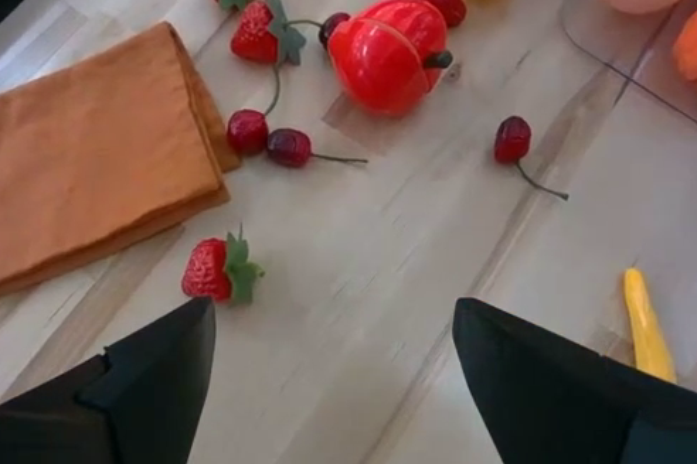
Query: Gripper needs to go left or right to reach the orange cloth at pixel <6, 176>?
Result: left
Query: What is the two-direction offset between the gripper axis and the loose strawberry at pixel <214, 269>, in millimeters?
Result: left by 48 mm / down by 33 mm
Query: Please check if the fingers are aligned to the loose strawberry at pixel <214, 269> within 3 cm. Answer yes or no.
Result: no
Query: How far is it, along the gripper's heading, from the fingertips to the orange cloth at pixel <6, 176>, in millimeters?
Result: 163 mm
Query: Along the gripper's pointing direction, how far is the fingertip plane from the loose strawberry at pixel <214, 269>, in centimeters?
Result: 10.1 cm
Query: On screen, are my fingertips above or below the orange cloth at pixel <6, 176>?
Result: below
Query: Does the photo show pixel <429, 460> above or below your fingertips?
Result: below
